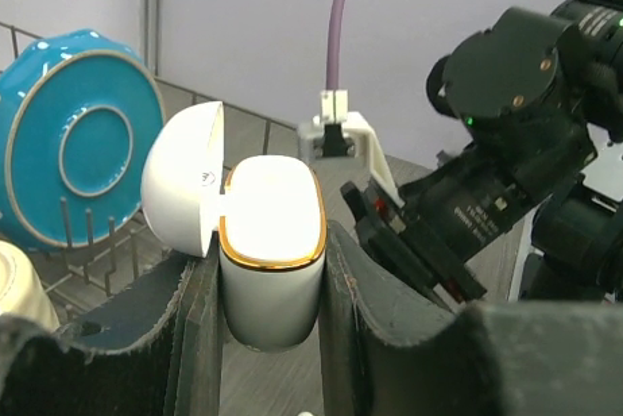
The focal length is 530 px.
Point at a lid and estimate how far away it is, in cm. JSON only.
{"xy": [181, 181], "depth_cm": 10.3}
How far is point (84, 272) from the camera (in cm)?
47.8
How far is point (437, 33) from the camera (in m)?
0.772
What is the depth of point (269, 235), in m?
0.109
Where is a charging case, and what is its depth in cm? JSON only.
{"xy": [269, 215], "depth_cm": 11.4}
